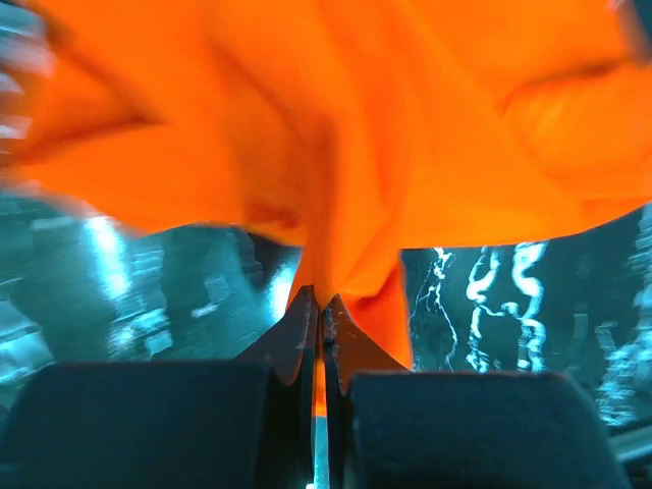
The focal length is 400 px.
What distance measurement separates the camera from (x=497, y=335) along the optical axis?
0.994 ft

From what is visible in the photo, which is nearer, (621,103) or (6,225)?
(6,225)

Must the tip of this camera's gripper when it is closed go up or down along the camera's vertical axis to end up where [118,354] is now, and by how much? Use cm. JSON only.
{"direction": "down", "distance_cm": 4.2}

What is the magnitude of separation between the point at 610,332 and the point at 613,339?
0.033ft

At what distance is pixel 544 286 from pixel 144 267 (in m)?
0.279

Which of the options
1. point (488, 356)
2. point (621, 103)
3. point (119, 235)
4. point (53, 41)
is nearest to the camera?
point (53, 41)

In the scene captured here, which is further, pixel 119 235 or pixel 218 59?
pixel 119 235

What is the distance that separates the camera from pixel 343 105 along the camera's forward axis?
0.601ft

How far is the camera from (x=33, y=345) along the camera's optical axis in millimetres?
212

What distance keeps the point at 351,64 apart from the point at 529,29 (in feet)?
0.363

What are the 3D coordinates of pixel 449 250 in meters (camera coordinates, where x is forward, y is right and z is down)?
(0.267, 0.082, 0.001)

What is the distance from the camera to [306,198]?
0.204 metres

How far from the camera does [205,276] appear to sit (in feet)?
0.743

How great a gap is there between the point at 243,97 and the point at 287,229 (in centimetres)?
7.0

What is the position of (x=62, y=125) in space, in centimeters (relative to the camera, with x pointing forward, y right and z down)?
(17.8, -12.0, -5.6)

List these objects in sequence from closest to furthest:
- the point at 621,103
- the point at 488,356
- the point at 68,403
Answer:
the point at 68,403 → the point at 621,103 → the point at 488,356

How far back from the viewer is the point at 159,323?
22.8 cm

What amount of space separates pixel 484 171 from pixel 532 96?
0.175 ft

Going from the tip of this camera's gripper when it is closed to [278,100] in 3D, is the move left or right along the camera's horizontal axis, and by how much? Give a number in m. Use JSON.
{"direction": "left", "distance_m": 0.021}

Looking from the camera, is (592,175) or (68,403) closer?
(68,403)

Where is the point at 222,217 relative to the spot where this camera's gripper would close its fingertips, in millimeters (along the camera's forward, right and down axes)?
(55, -52, -35)

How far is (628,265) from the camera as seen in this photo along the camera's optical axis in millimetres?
319

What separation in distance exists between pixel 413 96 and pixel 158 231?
0.143 m

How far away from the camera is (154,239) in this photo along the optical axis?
0.697 ft

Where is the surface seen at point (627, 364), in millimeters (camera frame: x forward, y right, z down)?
(358, 273, 106)

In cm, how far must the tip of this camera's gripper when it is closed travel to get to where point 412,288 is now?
13.2

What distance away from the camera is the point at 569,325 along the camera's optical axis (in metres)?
0.322
